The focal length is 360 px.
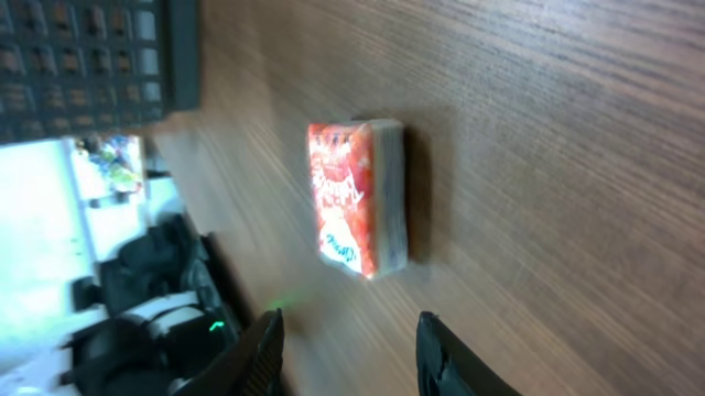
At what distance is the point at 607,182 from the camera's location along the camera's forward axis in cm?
10.7

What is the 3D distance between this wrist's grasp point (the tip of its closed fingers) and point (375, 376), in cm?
15.7

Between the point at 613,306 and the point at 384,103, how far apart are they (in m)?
0.123

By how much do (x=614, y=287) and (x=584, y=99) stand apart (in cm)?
5.9

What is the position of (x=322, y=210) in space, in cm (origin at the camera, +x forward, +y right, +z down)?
(18.5, -1.4, 0.7)

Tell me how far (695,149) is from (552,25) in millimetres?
53

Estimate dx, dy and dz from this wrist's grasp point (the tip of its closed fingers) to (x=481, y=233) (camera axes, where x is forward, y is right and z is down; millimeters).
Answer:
(51, 54, -20)

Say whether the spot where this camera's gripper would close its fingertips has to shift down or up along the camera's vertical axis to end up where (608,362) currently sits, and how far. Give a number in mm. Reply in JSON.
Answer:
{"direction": "down", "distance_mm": 19}

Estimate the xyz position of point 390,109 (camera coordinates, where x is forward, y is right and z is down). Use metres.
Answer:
(0.175, 0.020, -0.043)

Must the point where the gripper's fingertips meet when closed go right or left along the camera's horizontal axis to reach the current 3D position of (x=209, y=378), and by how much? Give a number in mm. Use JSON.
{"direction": "left", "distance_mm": 23}

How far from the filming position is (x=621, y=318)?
11.0 centimetres

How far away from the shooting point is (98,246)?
2340 millimetres

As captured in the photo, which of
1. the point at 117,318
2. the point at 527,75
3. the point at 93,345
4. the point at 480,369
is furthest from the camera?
the point at 117,318

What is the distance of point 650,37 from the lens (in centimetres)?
9.4

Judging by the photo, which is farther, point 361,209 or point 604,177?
point 361,209

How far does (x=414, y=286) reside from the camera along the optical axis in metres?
0.184

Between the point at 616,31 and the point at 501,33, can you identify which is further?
the point at 501,33

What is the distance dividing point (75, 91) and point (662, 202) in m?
0.453

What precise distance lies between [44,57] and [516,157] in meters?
0.410

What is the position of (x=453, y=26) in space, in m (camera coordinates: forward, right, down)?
(0.140, 0.041, -0.067)

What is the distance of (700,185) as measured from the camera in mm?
91

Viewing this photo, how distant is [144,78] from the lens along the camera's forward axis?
15.30 inches

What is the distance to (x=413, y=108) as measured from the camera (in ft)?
0.536

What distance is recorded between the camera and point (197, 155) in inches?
19.23

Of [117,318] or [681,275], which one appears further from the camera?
[117,318]

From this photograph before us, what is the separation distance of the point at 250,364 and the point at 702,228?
0.378 feet

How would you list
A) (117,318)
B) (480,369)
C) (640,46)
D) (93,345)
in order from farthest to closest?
(117,318) > (93,345) > (640,46) > (480,369)
